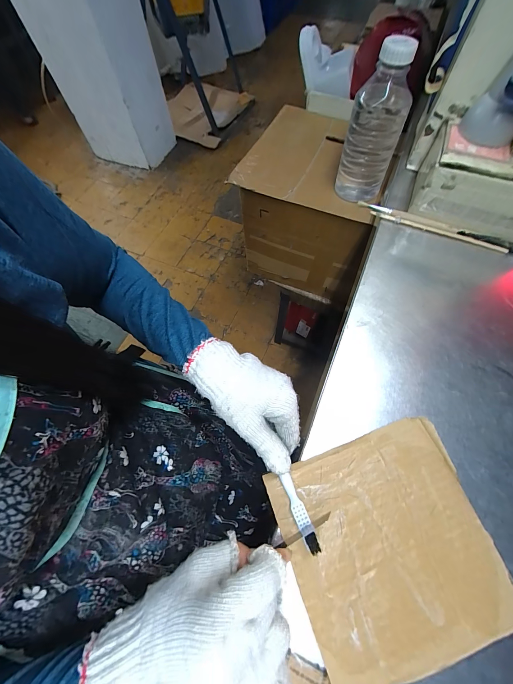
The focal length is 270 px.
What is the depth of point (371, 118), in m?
0.43
